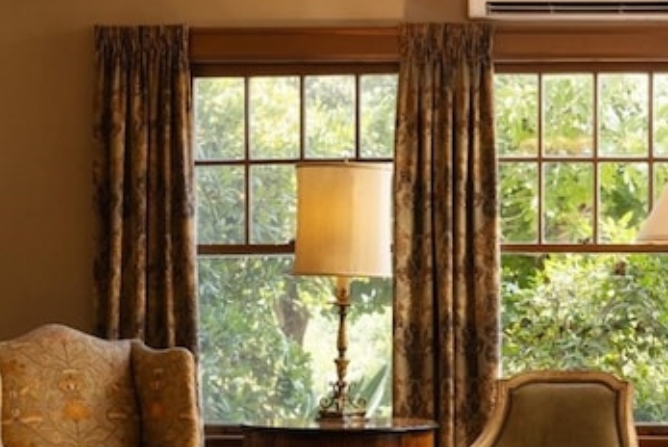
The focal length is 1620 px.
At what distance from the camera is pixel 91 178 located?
7.09 m

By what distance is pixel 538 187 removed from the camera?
700 centimetres

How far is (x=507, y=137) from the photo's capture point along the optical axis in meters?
7.03

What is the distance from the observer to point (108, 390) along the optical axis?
20.2 feet

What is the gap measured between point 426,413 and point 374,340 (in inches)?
18.1

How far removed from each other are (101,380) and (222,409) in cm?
107

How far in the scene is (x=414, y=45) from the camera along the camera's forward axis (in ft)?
22.7

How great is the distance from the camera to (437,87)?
6877mm

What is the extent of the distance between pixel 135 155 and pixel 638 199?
2.16 meters

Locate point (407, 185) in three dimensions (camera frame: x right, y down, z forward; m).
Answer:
(0.31, -0.16, 6.85)

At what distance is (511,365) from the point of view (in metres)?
7.01

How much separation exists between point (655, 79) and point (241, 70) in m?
1.80

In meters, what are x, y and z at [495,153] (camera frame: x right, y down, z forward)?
(0.68, -0.30, 6.81)

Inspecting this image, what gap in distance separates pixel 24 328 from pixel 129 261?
1.93 ft

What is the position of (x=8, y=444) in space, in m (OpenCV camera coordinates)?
(-1.18, 0.80, 5.90)

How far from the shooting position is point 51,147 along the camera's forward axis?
7.14 m

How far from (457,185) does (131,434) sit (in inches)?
67.9

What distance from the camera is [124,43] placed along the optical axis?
7025mm
